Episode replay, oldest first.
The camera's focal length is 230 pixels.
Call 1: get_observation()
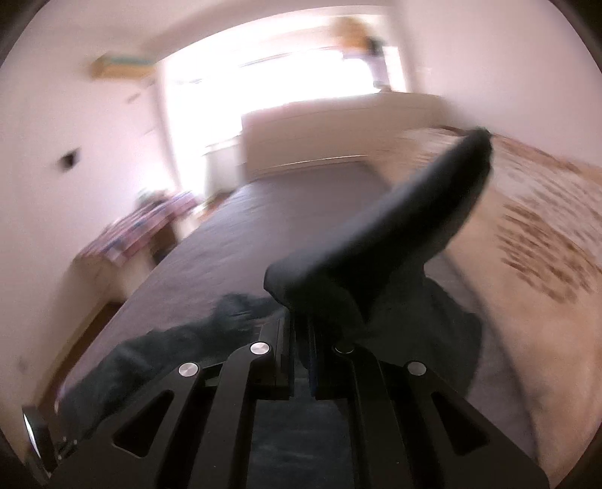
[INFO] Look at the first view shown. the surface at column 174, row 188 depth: 8.5ft
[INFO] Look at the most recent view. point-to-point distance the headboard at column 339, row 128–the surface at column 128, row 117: 7.1ft
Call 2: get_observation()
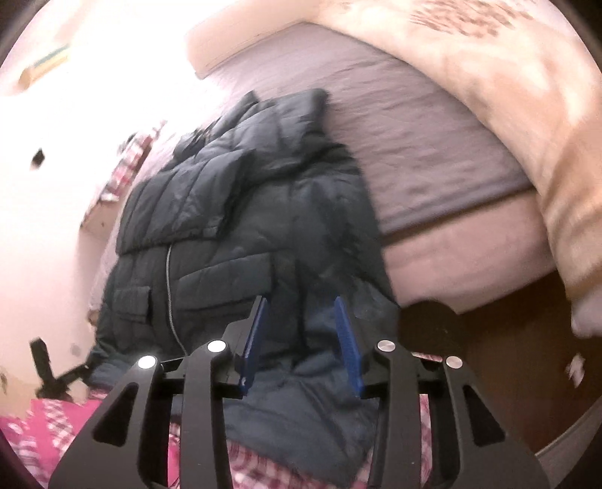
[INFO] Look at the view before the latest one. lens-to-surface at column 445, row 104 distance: 4.6ft
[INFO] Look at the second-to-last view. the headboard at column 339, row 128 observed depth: 5.7ft
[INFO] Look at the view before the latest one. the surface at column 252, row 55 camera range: 8.1ft
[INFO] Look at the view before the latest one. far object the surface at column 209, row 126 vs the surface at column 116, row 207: the surface at column 209, row 126
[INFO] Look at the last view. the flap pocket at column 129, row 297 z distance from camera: 1.0ft
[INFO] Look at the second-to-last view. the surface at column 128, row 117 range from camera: 5.5ft
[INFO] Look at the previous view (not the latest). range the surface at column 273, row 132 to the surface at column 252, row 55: 6.5ft
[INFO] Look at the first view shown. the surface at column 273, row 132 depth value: 6.0ft
